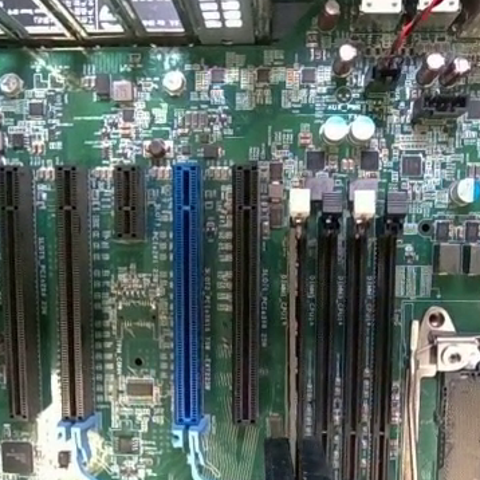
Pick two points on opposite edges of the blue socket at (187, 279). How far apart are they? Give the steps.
Real size ≈ 9.0 cm
Endpoints: (187, 162), (189, 427)
Size in pixels = √((189 - 187)² + (427 - 162)²) = 265 px
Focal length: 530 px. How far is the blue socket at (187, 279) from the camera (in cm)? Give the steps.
Depth = focal length · real size / size in pixels = 530 · 9.0 / 265 = 18.0 cm
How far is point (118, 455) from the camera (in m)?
0.196
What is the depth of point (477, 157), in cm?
18.0
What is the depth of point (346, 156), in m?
0.182
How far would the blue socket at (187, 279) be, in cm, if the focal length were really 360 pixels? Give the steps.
Depth = focal length · real size / size in pixels = 360 · 9.0 / 265 = 12.2 cm
